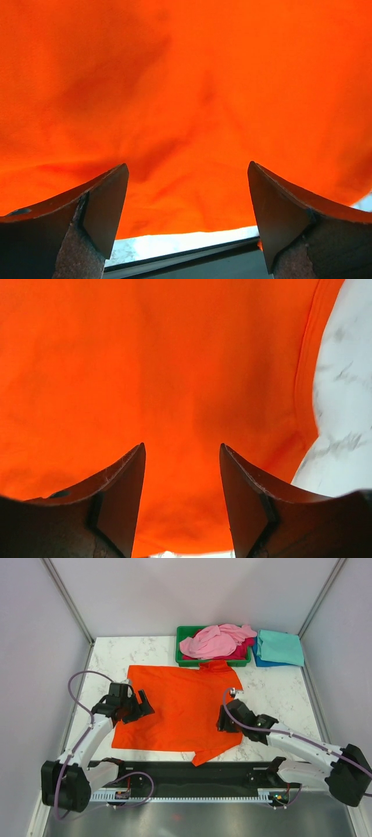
Does the orange cloth at 163,366 appear on the left or right relative to the tool tip?

left

camera to the orange cloth at 163,366 distance pls

about 7.9 inches

